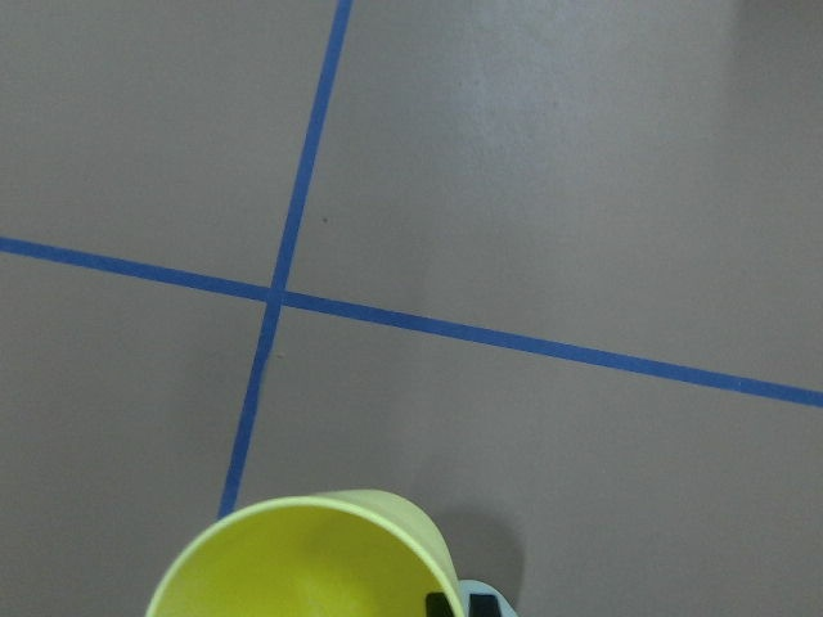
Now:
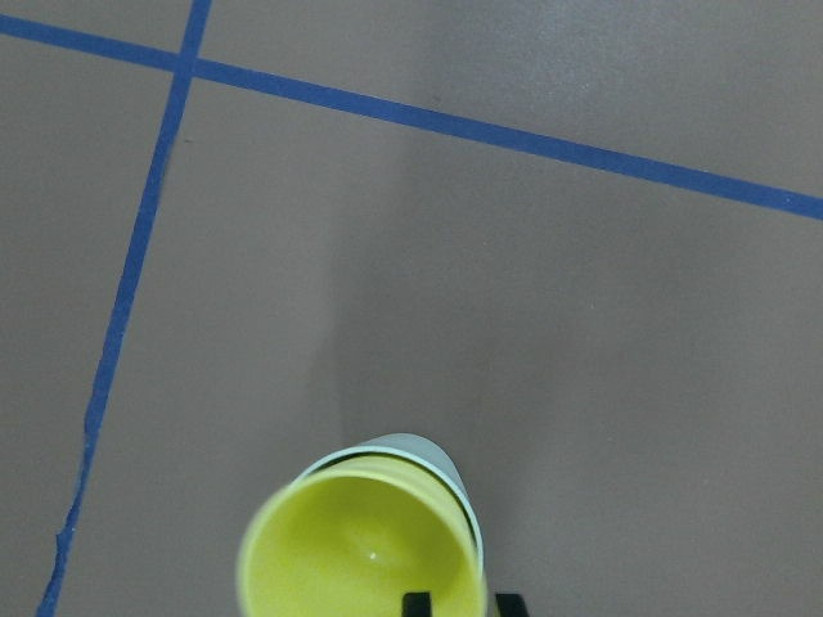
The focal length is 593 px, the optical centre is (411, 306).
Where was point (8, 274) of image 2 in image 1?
[133, 469]
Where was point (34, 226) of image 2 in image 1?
[154, 429]
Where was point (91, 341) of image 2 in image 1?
[205, 521]
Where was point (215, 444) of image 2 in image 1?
hidden
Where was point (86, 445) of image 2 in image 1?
hidden
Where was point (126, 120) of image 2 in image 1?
[229, 341]
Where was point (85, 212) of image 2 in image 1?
[197, 416]
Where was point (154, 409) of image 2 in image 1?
hidden
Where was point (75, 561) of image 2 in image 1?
out of view
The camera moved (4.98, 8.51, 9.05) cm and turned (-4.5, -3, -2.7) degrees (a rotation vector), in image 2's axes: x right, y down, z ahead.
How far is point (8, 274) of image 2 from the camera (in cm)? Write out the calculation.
Same point in image 1: (133, 469)
Lens distortion: small
Corrected for the turn = (133, 469) rotated by (4.5, 3, 2.7) degrees = (168, 405)
Shift in x = 168 - 8 = 160 px
Pixels from centre = 168 - 411 = -243 px
Depth = (focal length * move right - pixels from centre * move ahead) / shift = (593 * 4.98 - (-243) * 9.05) / 160 = (2953.14 - (-2199.15)) / 160 = 5152.29 / 160 = 32.2 cm
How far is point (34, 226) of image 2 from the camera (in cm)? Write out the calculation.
Same point in image 1: (154, 429)
Lens distortion: small
Corrected for the turn = (154, 429) rotated by (4.5, 3, 2.7) degrees = (189, 368)
Shift in x = 189 - 34 = 155 px
Pixels from centre = 189 - 411 = -222 px
Depth = (focal length * move right - pixels from centre * move ahead) / shift = (593 * 4.98 - (-222) * 9.05) / 155 = (2953.14 - (-2009.1)) / 155 = 4962.24 / 155 = 32.0 cm
